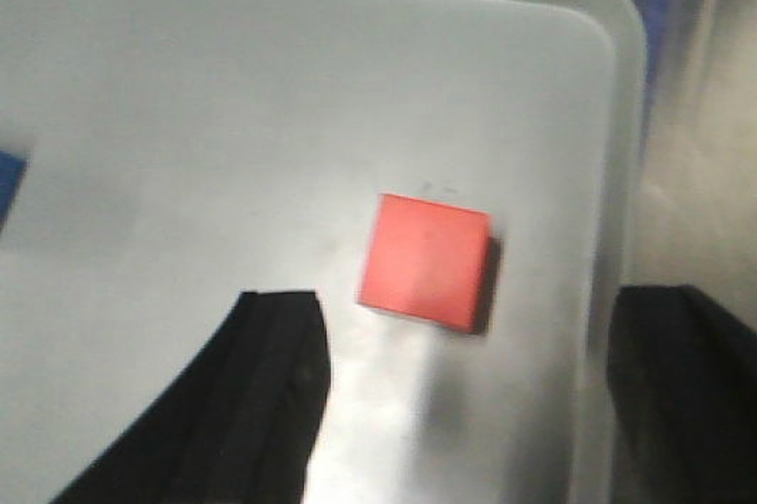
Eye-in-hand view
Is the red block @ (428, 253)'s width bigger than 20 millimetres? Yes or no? yes
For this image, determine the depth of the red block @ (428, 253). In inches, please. around 8.4 inches
